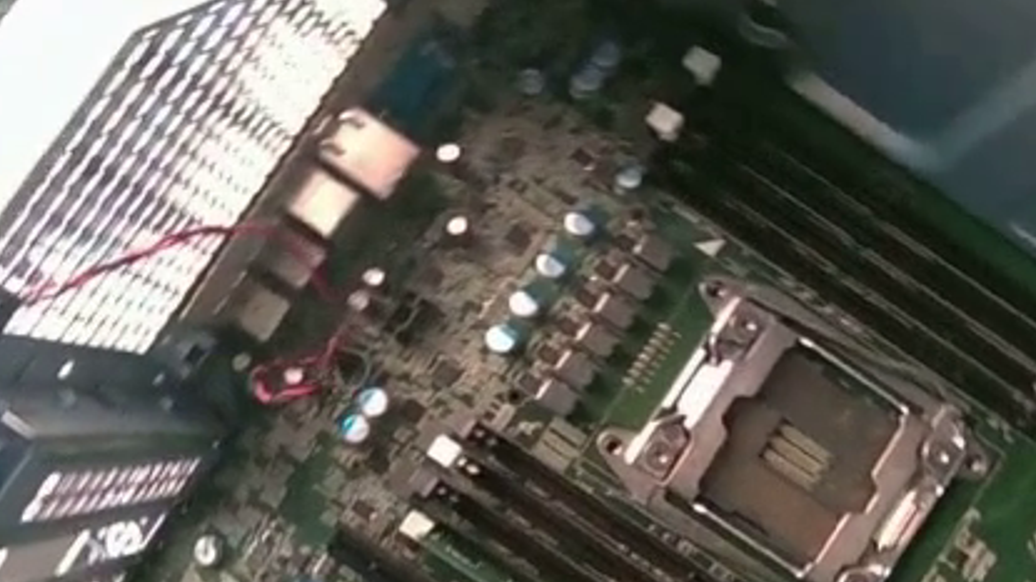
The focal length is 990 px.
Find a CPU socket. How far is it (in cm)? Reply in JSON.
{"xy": [815, 455], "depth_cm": 29.6}
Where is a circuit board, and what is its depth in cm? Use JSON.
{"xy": [438, 575], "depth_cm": 29.2}
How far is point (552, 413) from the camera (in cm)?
29.6
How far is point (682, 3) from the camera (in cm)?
29.1
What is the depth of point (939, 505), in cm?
29.8
